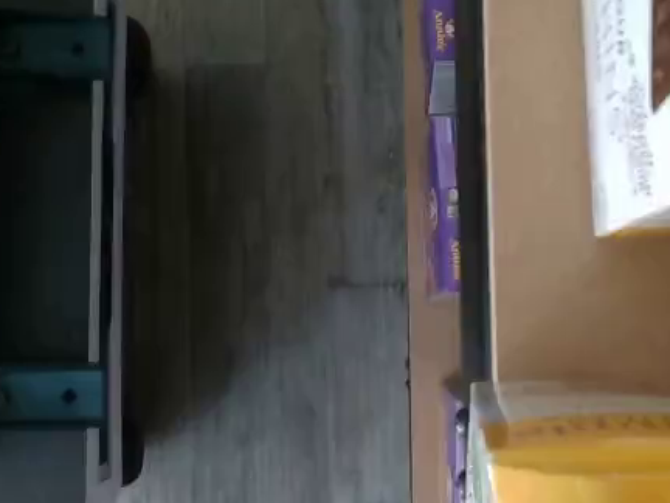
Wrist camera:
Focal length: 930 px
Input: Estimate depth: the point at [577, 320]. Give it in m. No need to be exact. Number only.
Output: 0.26
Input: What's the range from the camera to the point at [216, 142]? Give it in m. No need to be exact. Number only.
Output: 1.00
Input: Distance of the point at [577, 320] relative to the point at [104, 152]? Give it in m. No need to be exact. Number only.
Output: 0.50
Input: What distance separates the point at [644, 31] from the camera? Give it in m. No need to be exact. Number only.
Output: 0.20
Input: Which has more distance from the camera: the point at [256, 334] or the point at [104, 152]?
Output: point at [256, 334]
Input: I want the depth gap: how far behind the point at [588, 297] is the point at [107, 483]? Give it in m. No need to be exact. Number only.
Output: 0.44
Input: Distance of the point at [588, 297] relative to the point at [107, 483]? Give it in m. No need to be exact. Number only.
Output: 0.52
